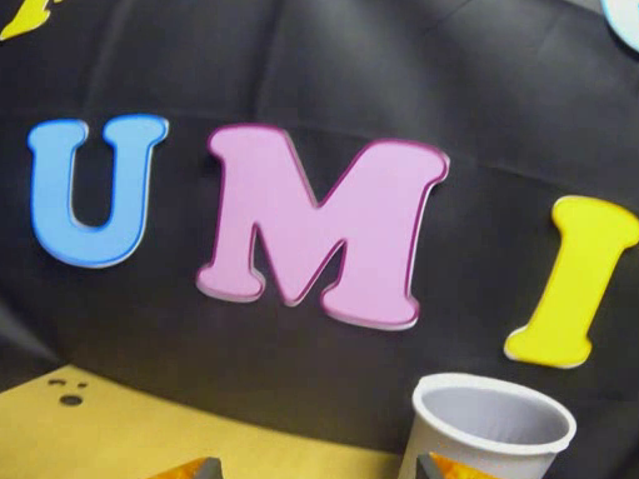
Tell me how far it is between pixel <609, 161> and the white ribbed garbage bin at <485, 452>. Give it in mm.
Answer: I get 507mm.
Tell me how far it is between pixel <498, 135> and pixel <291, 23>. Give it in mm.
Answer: I get 371mm.
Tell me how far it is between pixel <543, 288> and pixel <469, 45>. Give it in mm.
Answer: I get 431mm.
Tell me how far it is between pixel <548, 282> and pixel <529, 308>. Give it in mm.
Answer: I get 54mm.
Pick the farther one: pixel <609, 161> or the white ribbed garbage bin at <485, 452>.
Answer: Pixel <609, 161> is the more distant one.
